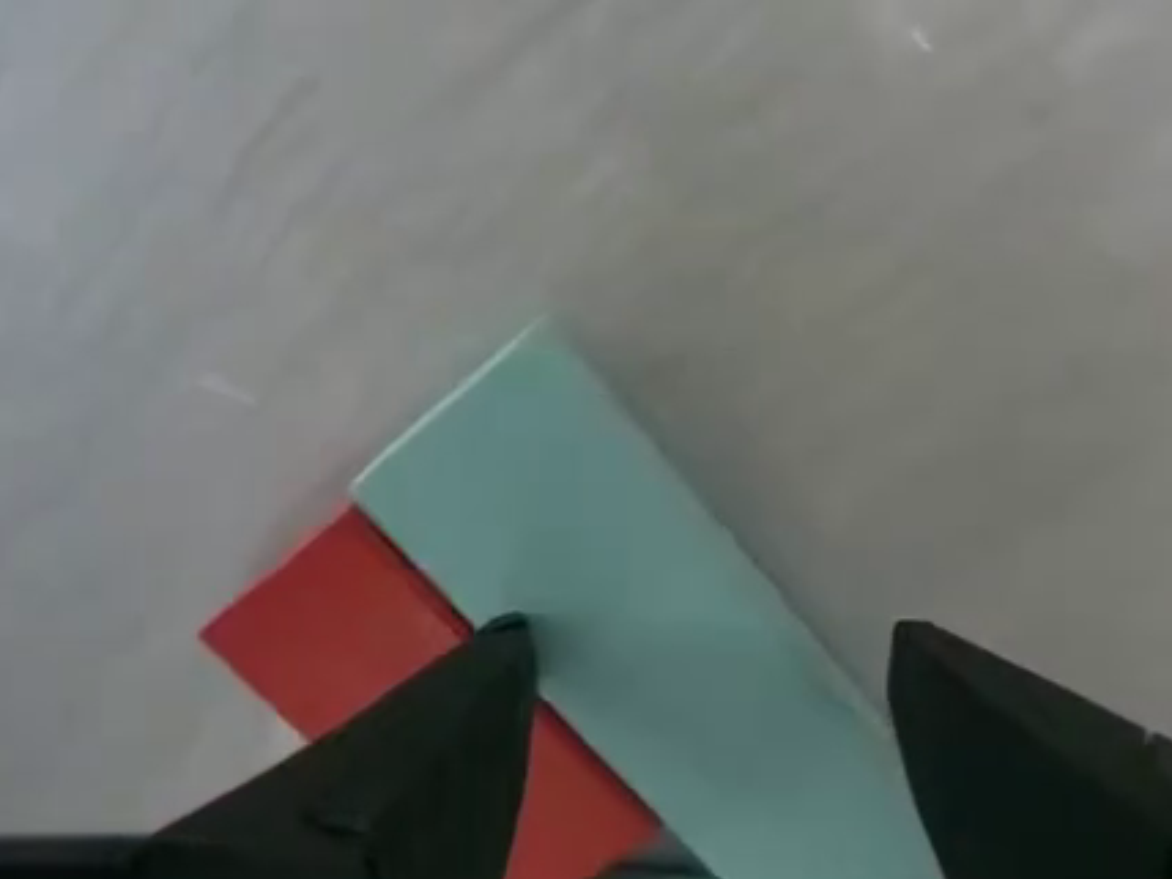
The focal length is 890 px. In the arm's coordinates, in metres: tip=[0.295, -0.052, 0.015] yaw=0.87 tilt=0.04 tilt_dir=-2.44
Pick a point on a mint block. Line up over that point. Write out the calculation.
Mint block: at (655, 658)
Spot straight below the gripper: (716, 656)
Offset right in the image ≈ -0.008 m
Offset up in the image ≈ 0.000 m
Image right, in the arm's axes = (cos(yaw), sin(yaw)) = (cos(0.87), sin(0.87)) = (0.645, 0.764)
Image up, in the arm's axes = (-sin(yaw), cos(yaw)) = (-0.764, 0.645)
Move = offset right × image right + offset up × image up = -0.008 × (0.645, 0.764) + 0.000 × (-0.764, 0.645) = (-0.005, -0.006) m
Target = tip + move = (0.295, -0.052) + (-0.005, -0.006) = (0.290, -0.058) m
Length of the move = √((-0.005)² + (-0.006)²) = 0.008 m
Lined up before the move (within 0.02 m)? 0.008 < 0.02, so yes
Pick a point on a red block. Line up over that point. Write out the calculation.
Red block: at (368, 658)
Spot straight below the gripper: (716, 656)
Offset right in the image ≈ -0.044 m
Offset up in the image ≈ -0.001 m
Image right, in the arm's axes = (cos(yaw), sin(yaw)) = (cos(0.87), sin(0.87)) = (0.645, 0.764)
Image up, in the arm's axes = (-sin(yaw), cos(yaw)) = (-0.764, 0.645)
Move = offset right × image right + offset up × image up = -0.044 × (0.645, 0.764) + (-0.001) × (-0.764, 0.645) = (-0.028, -0.034) m
Target = tip + move = (0.295, -0.052) + (-0.028, -0.034) = (0.267, -0.086) m
Length of the move = √((-0.028)² + (-0.034)²) = 0.044 m
Lined up before the move (within 0.02 m)? 0.044 ≥ 0.02, so no
